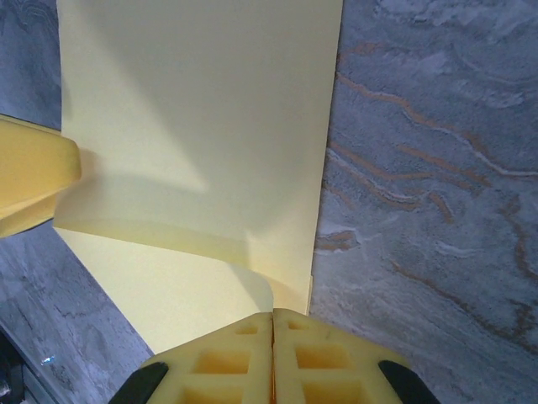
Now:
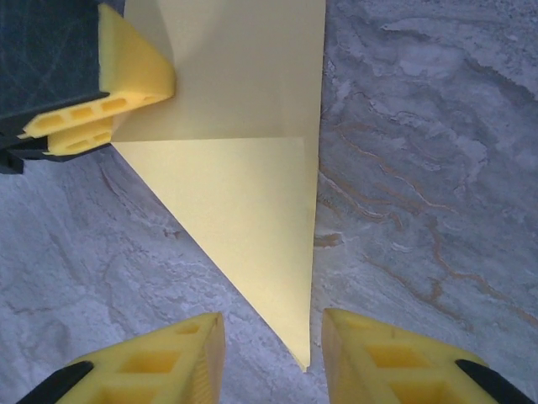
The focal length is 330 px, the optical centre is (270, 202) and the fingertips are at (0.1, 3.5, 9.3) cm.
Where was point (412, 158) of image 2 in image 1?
[462, 89]
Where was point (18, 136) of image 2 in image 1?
out of view
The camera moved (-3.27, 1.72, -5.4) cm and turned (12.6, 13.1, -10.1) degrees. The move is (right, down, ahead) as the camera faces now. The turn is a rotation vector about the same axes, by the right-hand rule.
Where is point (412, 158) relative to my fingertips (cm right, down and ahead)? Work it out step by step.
Match in image 1: (462, 89)
Lens distortion: small
Corrected for the turn = (462, 89) rotated by (-12.6, -13.1, 10.1) degrees = (375, 197)
Shift in y = 197 - 158 = 39 px
Pixels from centre = 197 - 202 = -5 px
Depth = (focal length * move down - pixels from centre * move ahead) / shift = (330 * 1.72 - (-5) * (-5.4)) / 39 = (567.6 - 27) / 39 = 540.6 / 39 = 13.9 cm
Right of the camera = (x - centre x) * depth / focal length = (412 - 270) * 13.9 / 330 = 6.0 cm
Down from the camera = (y - centre y) * depth / focal length = (158 - 202) * 13.9 / 330 = -1.9 cm
Offset = (right, down, depth) - fingertips = (6.0, -1.9, 13.9) - (0.1, 3.5, 9.3) = (5.9, -5.4, 4.6) cm
If I closed now, would that point be between the fingertips? no
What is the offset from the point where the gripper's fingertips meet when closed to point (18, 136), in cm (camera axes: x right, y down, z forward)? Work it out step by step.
Match in image 1: out of view, so can't triangulate
Estimated depth ≈ 12.4 cm
Right of the camera = (x - centre x) * depth / focal length = (18 - 270) * 12.4 / 330 = -9.5 cm
Down from the camera = (y - centre y) * depth / focal length = (136 - 202) * 12.4 / 330 = -2.5 cm
Offset = (right, down, depth) - fingertips = (-9.5, -2.5, 12.4) - (0.1, 3.5, 9.3) = (-9.6, -6.0, 3.1) cm
If I closed now, would that point be between the fingertips? no
